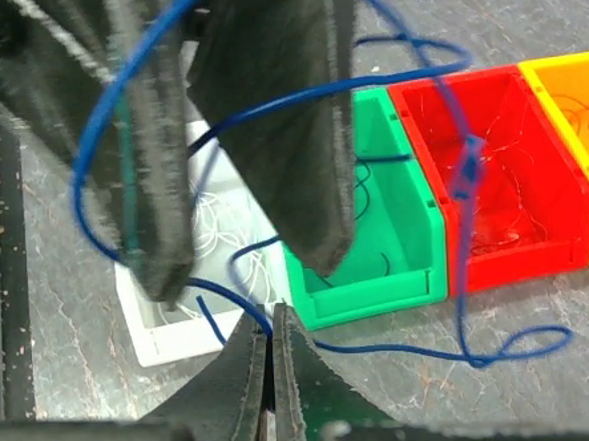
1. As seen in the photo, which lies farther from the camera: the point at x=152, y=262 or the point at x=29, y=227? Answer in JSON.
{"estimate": "point at x=29, y=227"}
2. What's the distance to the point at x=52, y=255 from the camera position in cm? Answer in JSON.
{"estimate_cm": 50.2}
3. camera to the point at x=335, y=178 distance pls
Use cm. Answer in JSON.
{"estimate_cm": 11.6}
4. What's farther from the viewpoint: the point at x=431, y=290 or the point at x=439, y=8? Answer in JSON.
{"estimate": "point at x=439, y=8"}
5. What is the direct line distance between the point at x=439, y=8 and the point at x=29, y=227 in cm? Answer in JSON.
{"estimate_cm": 50.7}
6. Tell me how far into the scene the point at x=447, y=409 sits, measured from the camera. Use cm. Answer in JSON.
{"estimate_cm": 43.2}
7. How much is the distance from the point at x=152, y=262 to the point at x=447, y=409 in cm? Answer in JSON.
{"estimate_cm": 38.7}
